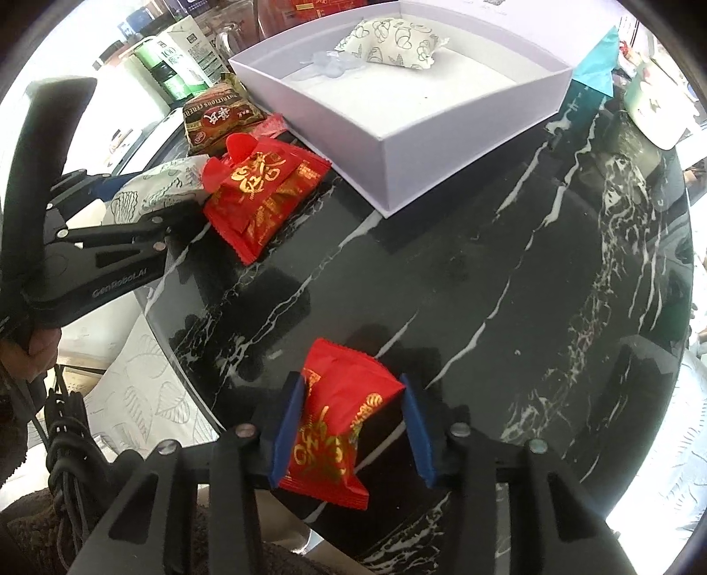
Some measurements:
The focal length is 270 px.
<question>Now find how far pixel [570, 373] is from pixel [506, 356]. (Unit: centimetres) Leave out the unit.</question>
<answer>4.5</answer>
<question>What distance is pixel [365, 188] from the camera at in centimetres? Leave out the unit.</question>
<answer>15.0</answer>
<question>Please tell me the depth of pixel [506, 356] as seen from the camera. (Unit: centimetres) Leave out the unit.</question>
<answer>12.1</answer>
<question>Camera-to-pixel [570, 373] range in centimetres? Leave out the unit.</question>
<answer>11.1</answer>
<question>So how far away from us is pixel [416, 173] in this picture in centimetres? Leave out the unit.</question>
<answer>12.7</answer>
<question>What distance separates pixel [505, 396] from the camera in centimetres? Leave out the unit.</question>
<answer>11.6</answer>
